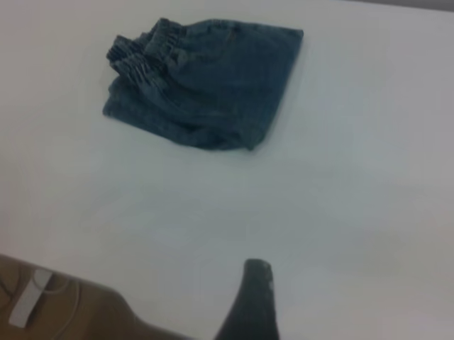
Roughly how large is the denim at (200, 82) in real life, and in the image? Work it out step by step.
Actual span ≈ 24.1 cm
Opposite edges: (117, 71), (282, 93)
Apparent span = √((282 - 117)² + (93 - 71)²) = 166 px
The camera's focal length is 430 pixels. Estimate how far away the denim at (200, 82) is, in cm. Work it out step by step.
Distance = focal length × actual span / apparent span = 430 × 24.1 / 166 = 62.4 cm
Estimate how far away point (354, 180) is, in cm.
55.0
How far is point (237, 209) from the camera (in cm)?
54.9
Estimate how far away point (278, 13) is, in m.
0.732
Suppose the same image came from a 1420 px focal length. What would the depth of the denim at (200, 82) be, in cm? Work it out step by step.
Distance = focal length × actual span / apparent span = 1420 × 24.1 / 166 = 206.2 cm
